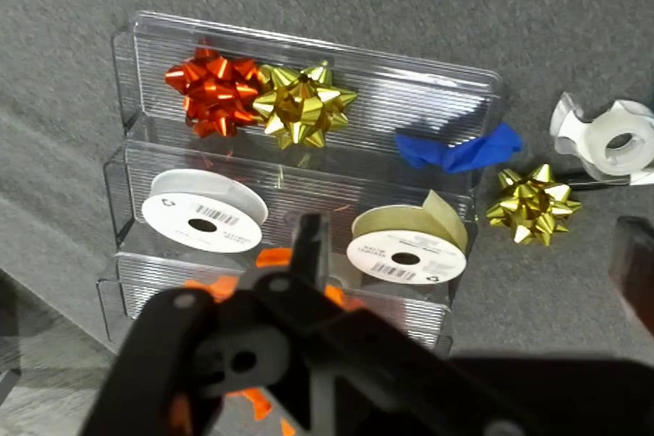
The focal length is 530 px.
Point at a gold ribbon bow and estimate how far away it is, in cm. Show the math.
Position in the image: (534, 204)
Opposite edges: (512, 239), (550, 170)
Size in pixels = sqrt((550 - 512)**2 + (239 - 170)**2) = 79 px
Physical size ~ 6.1 cm
Depth = focal length * physical size / size in pixels = 530 * 6.1 / 79 = 40.9 cm
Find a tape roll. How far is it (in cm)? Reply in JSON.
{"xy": [605, 131], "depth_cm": 36.3}
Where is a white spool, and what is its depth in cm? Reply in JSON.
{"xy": [202, 208], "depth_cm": 35.1}
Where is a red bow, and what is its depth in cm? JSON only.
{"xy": [213, 92], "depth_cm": 35.7}
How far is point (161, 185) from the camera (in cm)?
34.9
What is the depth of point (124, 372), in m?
0.087
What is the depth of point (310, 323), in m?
0.098
